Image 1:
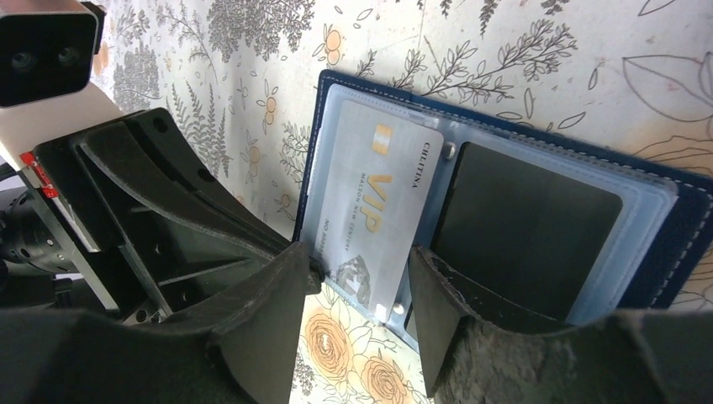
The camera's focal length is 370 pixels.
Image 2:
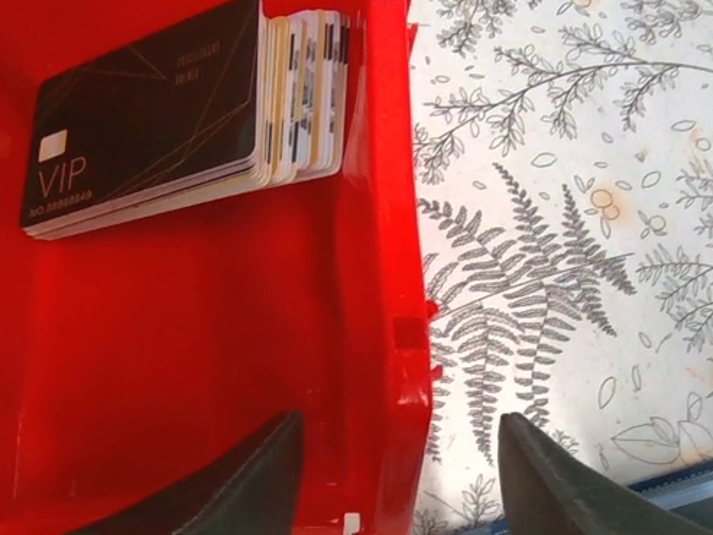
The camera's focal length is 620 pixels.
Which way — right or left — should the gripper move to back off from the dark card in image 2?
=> right
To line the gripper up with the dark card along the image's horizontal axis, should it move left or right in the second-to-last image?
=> right
